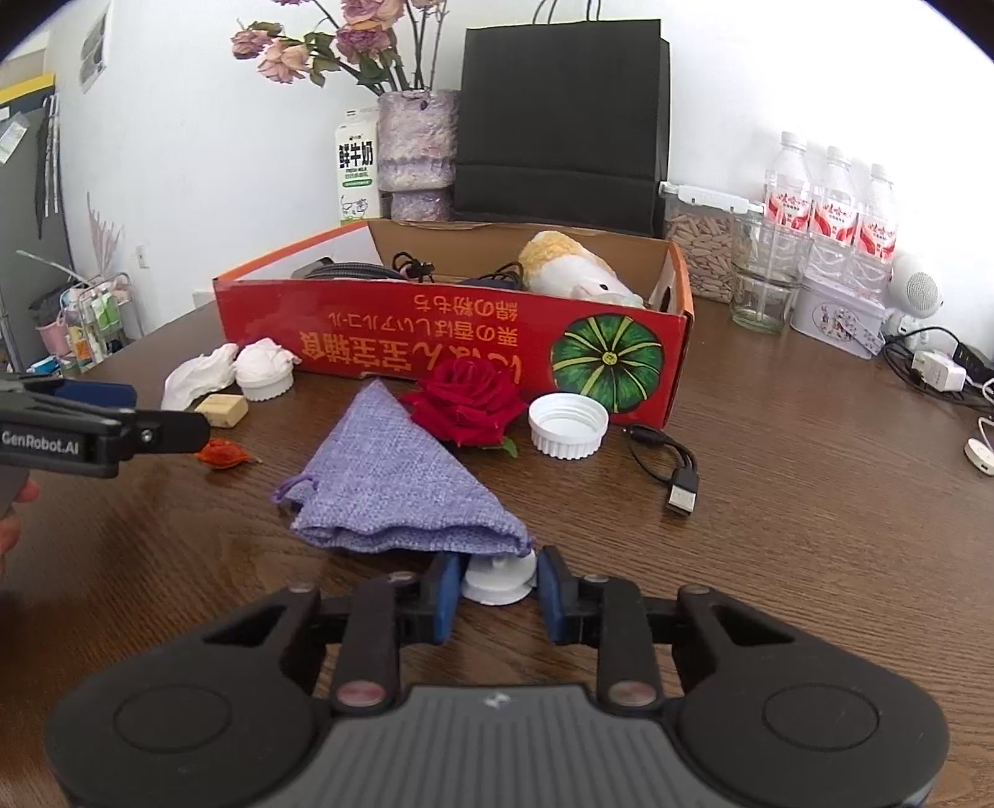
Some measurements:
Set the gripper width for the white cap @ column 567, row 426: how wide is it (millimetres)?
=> roughly 40 millimetres
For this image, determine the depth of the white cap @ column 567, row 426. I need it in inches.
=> 9.1 inches or so.
